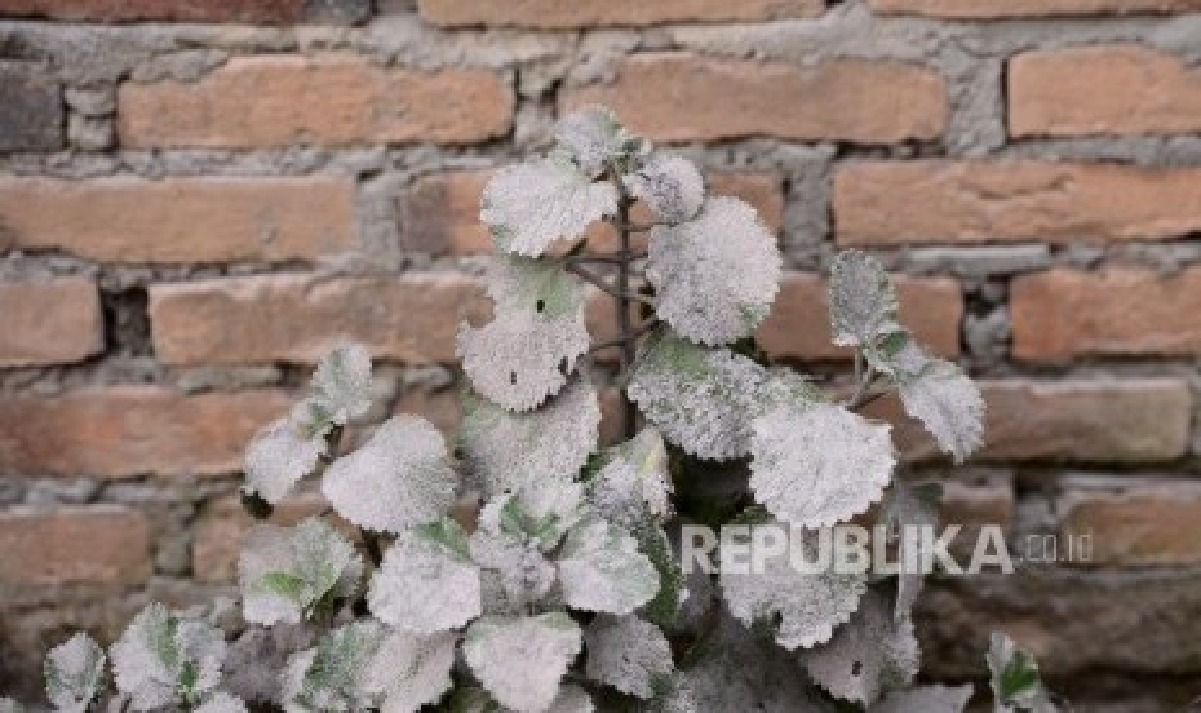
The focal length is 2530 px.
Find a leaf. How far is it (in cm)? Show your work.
Position in the image: (525, 334)
Opposite edges: (502, 404), (551, 264)
Apparent span = sqrt((551 - 502)^2 + (404 - 264)^2) = 148 px
Actual span ≈ 6.8 cm
Depth = focal length * actual span / apparent span = 2530 * 6.8 / 148 = 116.2 cm
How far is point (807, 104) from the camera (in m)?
1.275
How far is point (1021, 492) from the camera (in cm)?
132.9
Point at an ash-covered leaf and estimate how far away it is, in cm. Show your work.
Position in the image: (714, 272)
Opposite edges: (696, 342), (734, 200)
Apparent span = sqrt((734 - 696)^2 + (342 - 200)^2) = 147 px
Actual span ≈ 6.7 cm
Depth = focal length * actual span / apparent span = 2530 * 6.7 / 147 = 115.3 cm
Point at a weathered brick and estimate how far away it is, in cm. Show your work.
Position in the image: (313, 104)
Opposite edges: (117, 109), (510, 99)
Apparent span = sqrt((510 - 117)^2 + (109 - 99)^2) = 393 px
Actual span ≈ 19.8 cm
Depth = focal length * actual span / apparent span = 2530 * 19.8 / 393 = 127.5 cm
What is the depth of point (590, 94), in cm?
128.0
